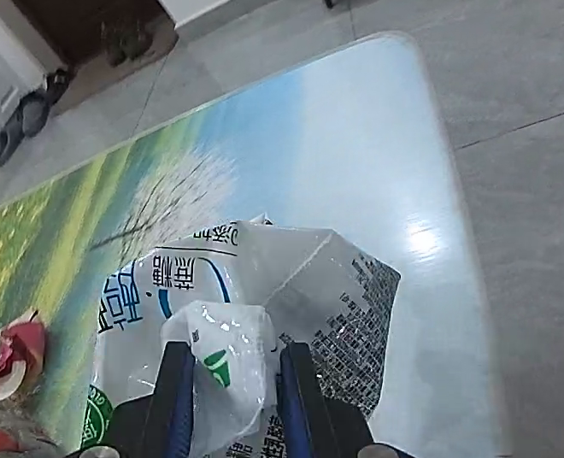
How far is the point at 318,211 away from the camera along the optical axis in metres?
0.282

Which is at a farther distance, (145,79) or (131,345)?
(145,79)

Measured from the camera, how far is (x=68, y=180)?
485mm

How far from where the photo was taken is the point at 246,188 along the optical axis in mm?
328

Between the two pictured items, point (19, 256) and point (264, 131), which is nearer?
point (264, 131)

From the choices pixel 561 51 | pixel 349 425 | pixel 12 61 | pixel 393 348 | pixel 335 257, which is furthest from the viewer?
pixel 12 61

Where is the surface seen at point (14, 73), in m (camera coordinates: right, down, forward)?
(-1.476, -0.870, 2.567)

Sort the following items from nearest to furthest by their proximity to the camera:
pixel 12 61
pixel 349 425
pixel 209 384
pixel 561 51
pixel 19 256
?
pixel 349 425
pixel 209 384
pixel 19 256
pixel 561 51
pixel 12 61

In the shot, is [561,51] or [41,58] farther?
[41,58]

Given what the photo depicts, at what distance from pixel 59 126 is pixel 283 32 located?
118.1 centimetres

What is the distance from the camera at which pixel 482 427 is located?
0.548ft

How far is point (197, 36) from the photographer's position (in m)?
2.032

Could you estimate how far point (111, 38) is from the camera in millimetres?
2313

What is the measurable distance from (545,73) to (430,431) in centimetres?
99.1

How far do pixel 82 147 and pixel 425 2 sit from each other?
1.312 meters

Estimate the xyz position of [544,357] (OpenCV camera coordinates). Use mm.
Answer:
(343, 165, 608)

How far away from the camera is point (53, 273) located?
380 mm

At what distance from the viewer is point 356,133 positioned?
30.9 cm

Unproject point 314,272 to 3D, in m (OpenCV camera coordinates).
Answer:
(0.009, 0.012, 0.146)

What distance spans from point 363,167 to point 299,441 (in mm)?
214

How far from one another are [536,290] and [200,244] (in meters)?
0.662

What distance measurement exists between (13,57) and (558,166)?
2.710 m

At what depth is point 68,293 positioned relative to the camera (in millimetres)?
352
